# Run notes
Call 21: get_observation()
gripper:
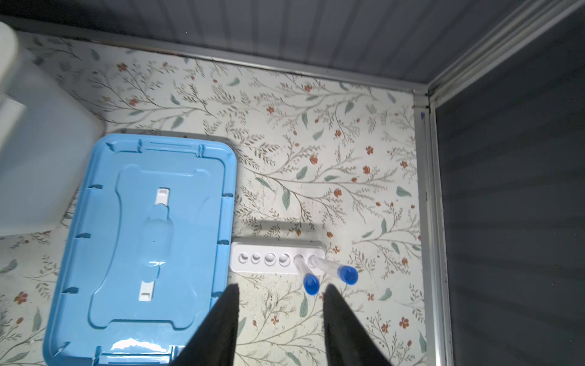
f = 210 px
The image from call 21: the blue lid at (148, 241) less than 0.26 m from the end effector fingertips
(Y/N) N
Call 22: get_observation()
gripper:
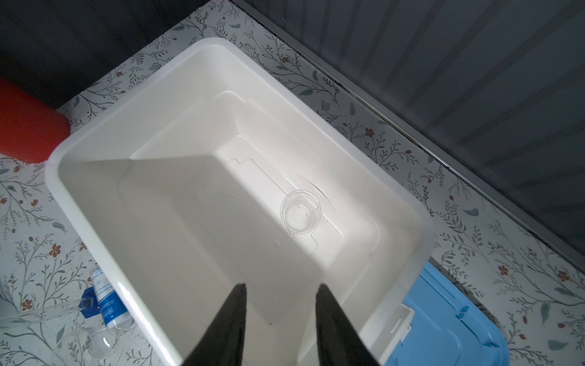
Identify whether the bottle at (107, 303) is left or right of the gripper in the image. left
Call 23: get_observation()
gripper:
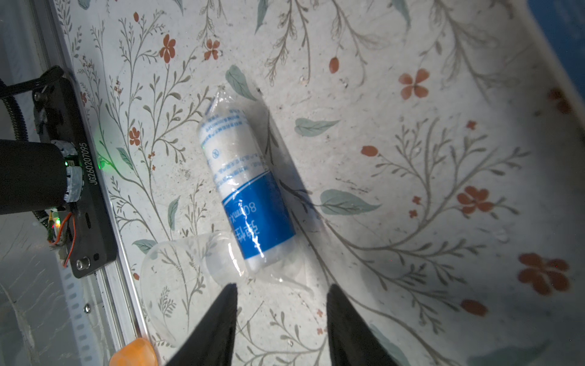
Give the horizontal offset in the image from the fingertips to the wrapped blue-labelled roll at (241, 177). left: 0.02 m
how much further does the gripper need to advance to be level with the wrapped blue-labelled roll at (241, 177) 0.04 m
